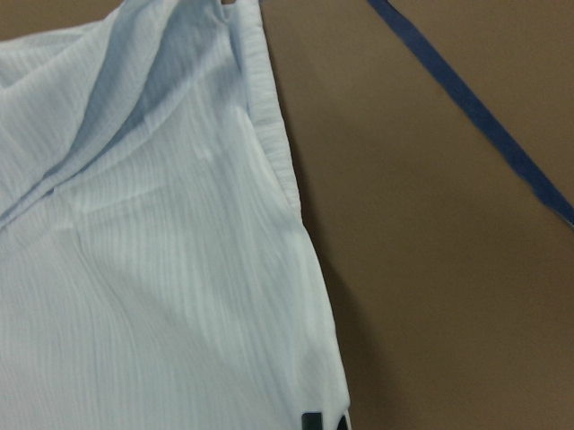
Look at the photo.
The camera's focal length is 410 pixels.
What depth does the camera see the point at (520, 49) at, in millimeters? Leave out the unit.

209

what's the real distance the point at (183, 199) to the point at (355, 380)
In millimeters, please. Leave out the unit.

146

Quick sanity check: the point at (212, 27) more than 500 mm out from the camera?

Nope.

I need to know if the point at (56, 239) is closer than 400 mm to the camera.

Yep.

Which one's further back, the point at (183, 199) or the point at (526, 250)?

point at (183, 199)

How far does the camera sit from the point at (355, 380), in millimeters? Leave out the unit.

232

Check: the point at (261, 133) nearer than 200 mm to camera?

Nope.

